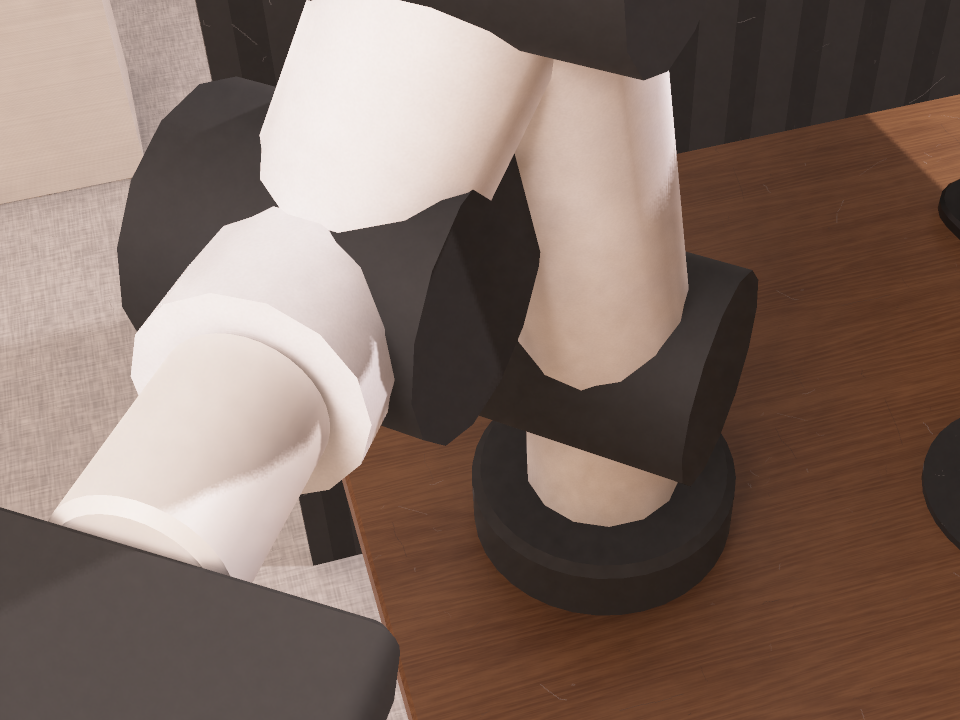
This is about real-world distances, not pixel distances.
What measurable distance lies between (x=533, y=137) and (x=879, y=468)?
34.2 cm

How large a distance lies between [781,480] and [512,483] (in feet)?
0.43

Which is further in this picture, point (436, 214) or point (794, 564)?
point (794, 564)

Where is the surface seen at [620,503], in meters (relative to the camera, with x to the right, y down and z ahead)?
(0.059, 0.060, 0.600)

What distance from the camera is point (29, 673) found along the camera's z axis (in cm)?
28.8

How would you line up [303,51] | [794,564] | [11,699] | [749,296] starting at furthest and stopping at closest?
[794,564] → [749,296] → [303,51] → [11,699]

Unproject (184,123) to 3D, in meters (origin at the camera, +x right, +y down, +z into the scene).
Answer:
(-0.085, -0.068, 0.411)

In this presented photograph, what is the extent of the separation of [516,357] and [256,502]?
22.4 centimetres

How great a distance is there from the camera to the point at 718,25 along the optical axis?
1.14 meters

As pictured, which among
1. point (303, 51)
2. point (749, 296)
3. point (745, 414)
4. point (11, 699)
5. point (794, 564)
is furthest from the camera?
point (745, 414)

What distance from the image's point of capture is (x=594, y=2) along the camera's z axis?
0.32 metres

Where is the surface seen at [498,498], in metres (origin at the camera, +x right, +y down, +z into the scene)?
(0.008, 0.060, 0.623)

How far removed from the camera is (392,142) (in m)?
0.37

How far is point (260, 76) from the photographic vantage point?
1053 millimetres

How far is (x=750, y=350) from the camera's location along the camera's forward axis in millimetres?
727

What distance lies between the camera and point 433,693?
0.60m

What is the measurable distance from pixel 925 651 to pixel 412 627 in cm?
21.8

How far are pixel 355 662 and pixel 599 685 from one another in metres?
0.32

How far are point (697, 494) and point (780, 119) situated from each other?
67.9cm

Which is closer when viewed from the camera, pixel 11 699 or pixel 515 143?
pixel 11 699

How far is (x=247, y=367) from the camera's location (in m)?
0.35

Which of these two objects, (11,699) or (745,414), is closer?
(11,699)

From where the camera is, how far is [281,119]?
0.39m
